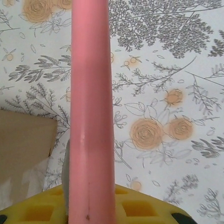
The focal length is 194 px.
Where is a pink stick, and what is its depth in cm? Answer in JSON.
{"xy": [91, 99], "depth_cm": 5.4}
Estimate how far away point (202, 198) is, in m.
0.23
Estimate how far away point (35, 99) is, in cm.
25.8
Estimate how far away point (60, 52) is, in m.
0.26
